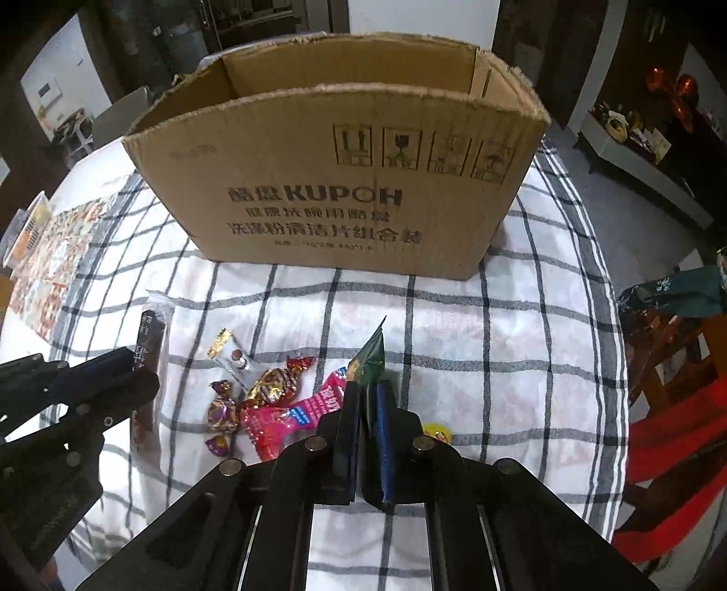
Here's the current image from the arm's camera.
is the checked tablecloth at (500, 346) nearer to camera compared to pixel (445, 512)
No.

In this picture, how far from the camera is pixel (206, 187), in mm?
137 mm.

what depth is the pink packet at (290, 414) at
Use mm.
158 mm.

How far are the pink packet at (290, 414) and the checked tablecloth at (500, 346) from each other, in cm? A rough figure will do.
16 cm.

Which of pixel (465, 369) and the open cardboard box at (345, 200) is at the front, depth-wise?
The open cardboard box at (345, 200).

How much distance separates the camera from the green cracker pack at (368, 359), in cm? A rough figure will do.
13 cm.

